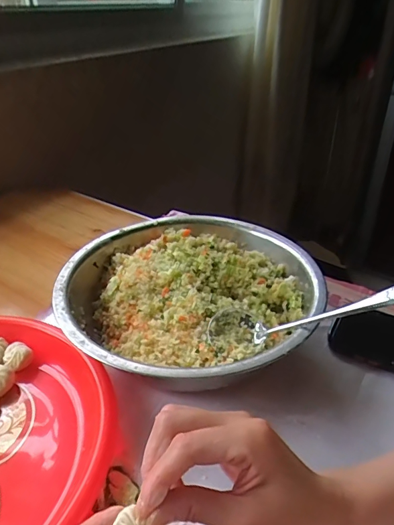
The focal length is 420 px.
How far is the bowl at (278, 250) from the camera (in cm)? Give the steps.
Edge pixels: (62, 331), (321, 272)
Actual span ≈ 30.1 cm
Span in pixels = sqrt((321 - 62)^2 + (331 - 272)^2) = 266 px
Depth = focal length * actual span / span in pixels = 420 * 30.1 / 266 = 47.5 cm
